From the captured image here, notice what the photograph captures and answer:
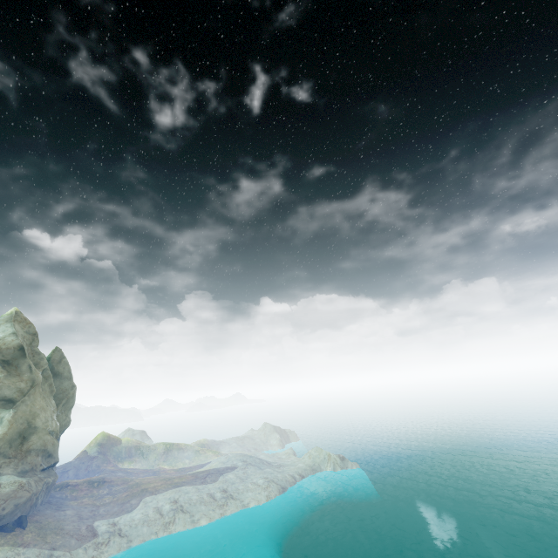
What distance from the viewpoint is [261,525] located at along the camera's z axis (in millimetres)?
38781

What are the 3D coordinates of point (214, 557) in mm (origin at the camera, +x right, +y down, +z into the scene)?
(-7588, 32543, 32594)

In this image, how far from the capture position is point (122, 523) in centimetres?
3641

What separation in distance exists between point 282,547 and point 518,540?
1480 inches

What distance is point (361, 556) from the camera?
42969mm

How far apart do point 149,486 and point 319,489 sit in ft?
98.8

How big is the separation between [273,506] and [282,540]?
429cm

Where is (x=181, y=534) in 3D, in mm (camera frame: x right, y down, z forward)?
(-12576, 33105, 36094)

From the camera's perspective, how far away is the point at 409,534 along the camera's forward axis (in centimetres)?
4534

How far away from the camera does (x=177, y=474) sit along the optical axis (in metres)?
54.0

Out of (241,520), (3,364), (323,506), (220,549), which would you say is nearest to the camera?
(220,549)

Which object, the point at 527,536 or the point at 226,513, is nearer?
the point at 226,513

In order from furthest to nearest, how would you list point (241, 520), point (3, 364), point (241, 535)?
point (3, 364) > point (241, 520) > point (241, 535)

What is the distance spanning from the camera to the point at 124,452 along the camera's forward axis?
63000 millimetres

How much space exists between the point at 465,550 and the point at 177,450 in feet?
189

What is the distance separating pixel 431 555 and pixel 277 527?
74.7 ft

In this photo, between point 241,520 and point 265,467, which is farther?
point 265,467

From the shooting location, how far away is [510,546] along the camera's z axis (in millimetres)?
42875

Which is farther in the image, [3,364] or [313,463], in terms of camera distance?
[313,463]

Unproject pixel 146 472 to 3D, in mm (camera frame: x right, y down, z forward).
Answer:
(-27090, 39347, 56844)

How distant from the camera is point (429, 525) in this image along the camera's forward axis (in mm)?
50719

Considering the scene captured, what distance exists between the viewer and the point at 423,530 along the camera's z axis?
47688 mm

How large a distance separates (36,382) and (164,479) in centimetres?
2640
